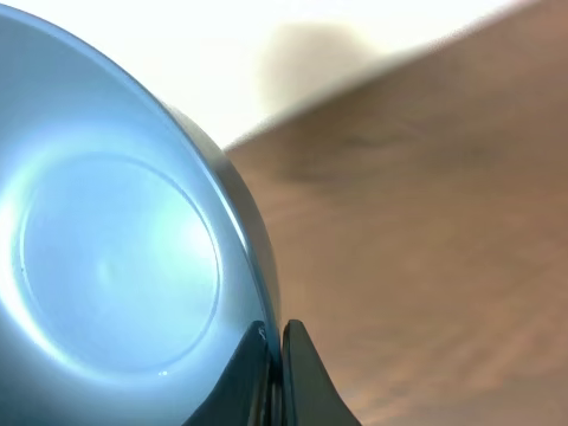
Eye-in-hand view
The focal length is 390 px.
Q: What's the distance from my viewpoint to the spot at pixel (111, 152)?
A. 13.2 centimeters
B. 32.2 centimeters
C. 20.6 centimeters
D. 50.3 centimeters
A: A
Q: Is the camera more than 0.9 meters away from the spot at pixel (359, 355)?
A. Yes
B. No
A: B
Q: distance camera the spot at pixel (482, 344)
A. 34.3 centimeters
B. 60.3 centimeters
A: A
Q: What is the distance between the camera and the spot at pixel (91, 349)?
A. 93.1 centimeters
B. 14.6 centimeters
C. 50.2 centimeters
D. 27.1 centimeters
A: B
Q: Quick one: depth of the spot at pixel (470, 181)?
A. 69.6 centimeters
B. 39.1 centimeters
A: B
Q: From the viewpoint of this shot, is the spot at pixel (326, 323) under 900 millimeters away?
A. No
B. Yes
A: B
